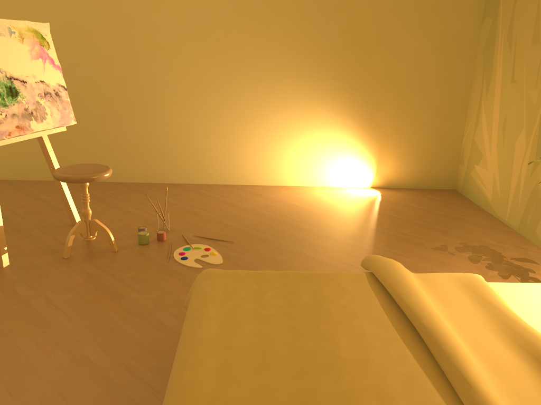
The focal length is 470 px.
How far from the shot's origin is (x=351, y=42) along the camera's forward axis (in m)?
4.37

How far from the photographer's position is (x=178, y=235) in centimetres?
341

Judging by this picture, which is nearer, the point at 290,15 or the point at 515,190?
the point at 515,190

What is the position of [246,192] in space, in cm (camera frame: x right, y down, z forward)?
(-23, -10, 452)

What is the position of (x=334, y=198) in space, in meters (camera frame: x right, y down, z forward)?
(0.60, -0.04, 4.43)

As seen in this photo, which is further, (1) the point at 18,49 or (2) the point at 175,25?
(2) the point at 175,25

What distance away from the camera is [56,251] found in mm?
3081

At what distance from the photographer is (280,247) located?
3.27 m

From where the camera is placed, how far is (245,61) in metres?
4.39

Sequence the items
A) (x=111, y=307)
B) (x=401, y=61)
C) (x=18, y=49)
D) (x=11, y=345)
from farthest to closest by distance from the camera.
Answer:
(x=401, y=61) > (x=18, y=49) > (x=111, y=307) > (x=11, y=345)

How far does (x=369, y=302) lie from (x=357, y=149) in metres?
3.13

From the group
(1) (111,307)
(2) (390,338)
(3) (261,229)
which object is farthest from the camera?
(3) (261,229)

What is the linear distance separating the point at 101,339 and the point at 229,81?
2.91m

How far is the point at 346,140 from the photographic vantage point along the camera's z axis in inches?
183

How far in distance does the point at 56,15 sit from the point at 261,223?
2.66 metres

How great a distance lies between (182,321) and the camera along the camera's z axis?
2335 millimetres

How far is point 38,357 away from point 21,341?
173 millimetres

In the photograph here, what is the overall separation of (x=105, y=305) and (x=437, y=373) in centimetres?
174

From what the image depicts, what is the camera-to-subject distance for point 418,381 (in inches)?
52.0

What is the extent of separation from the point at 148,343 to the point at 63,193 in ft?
5.66

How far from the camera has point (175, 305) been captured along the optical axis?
8.15ft

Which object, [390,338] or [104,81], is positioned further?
[104,81]

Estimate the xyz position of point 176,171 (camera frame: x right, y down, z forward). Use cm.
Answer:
(-94, -31, 469)
